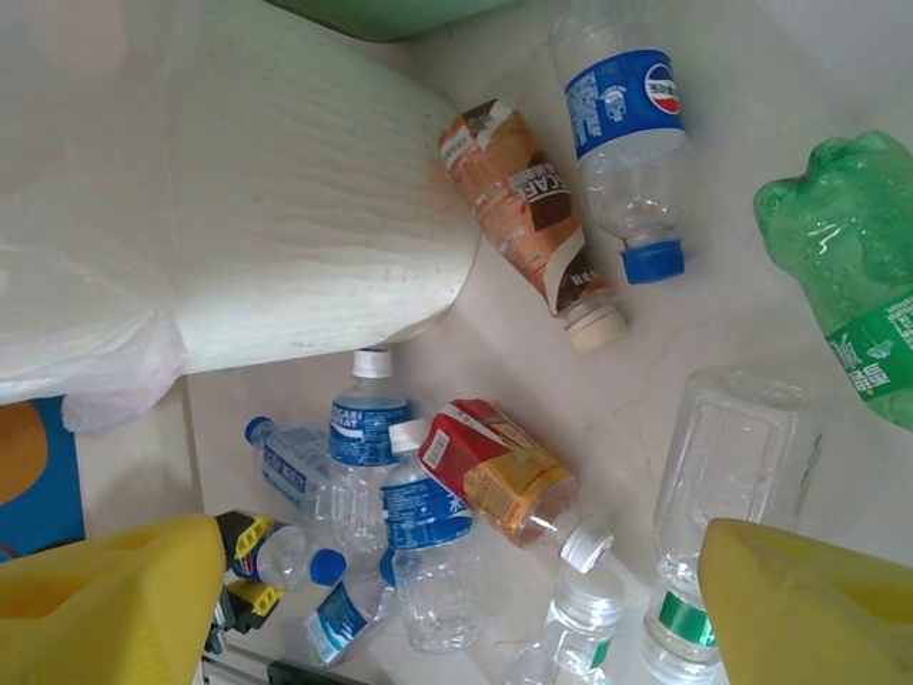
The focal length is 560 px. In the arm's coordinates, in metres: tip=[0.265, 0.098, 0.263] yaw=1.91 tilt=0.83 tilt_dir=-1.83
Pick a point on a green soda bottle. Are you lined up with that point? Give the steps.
Green soda bottle: pixel (835, 224)
Going straight down, the gripper lands at: (771, 409)
Error right in the picture ~ 0.023 m
Error up in the picture ~ 0.076 m
Picture right, in the arm's axes = (cos(yaw), sin(yaw)) = (cos(1.91), sin(1.91)) = (-0.333, 0.943)
Picture up, in the arm's axes = (-sin(yaw), cos(yaw)) = (-0.943, -0.333)
Move = error right * picture right + error up * picture up = 0.023 * (-0.333, 0.943) + 0.076 * (-0.943, -0.333) = (-0.079, -0.004) m
New position = tip + move = (0.265, 0.098) + (-0.079, -0.004) = (0.186, 0.094) m
Distance to move = sqrt((-0.079)**2 + (-0.004)**2) = 0.079 m
Lined up (within 0.02 m)? 0.079 >= 0.02, so no
